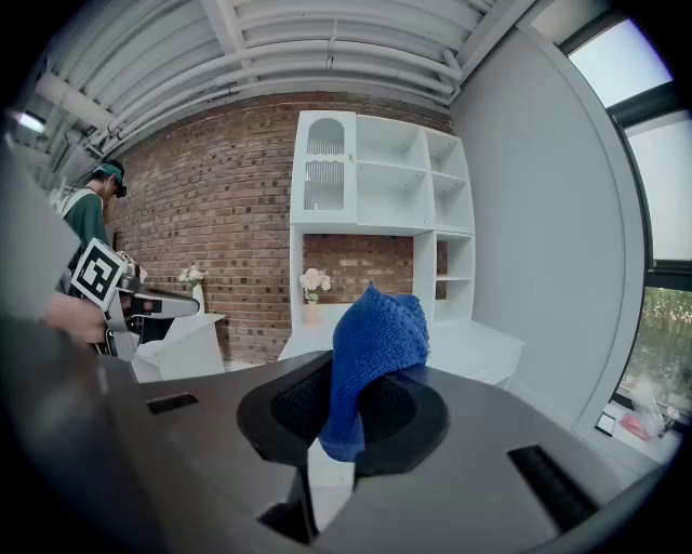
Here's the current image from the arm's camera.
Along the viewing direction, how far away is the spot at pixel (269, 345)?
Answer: 40.9 in
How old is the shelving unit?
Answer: Can't tell from the photo.
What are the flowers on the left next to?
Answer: They are next to the brick wall, in a vase on a white stand.
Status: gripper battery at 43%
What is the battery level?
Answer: The gripper battery is at 43%.
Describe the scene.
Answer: A gripper holds a piece of blue textured fabric in a room with a brick wall and exposed white ceiling pipes. A white shelving unit stands against the wall, with windows on the right. On the left, a person in a green top stands near another gripper device with a black and white marker.
